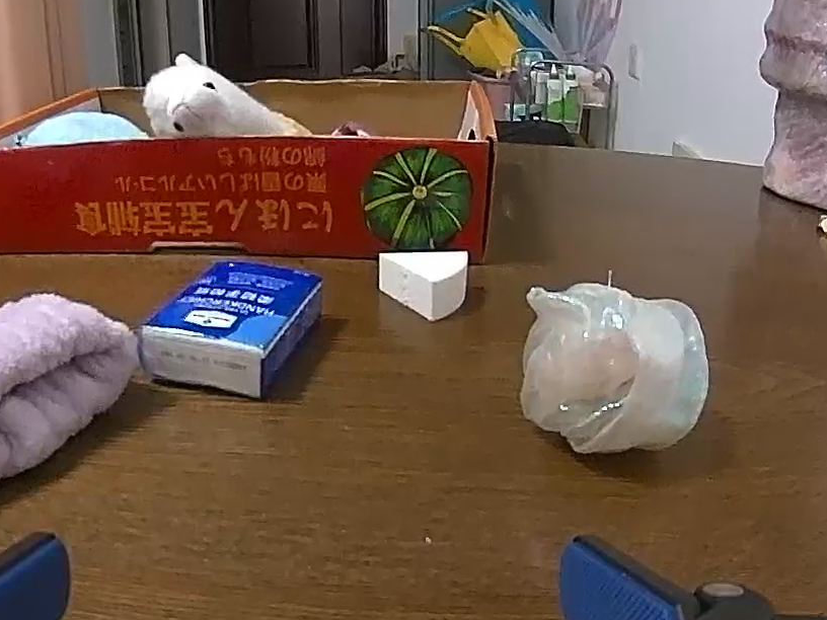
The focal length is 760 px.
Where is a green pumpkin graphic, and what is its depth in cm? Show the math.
Position in the image: (419, 191)
Edges: (362, 199), (471, 199)
Size in the image = 471 − 362 = 109 px
True size ≈ 5.8 cm
Distance = focal length × true size / size in the image = 760 × 5.8 / 109 = 40.4 cm
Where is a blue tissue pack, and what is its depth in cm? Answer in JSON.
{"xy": [233, 329], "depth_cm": 28.5}
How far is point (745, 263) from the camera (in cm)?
41.1
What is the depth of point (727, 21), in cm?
111.7
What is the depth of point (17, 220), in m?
0.432
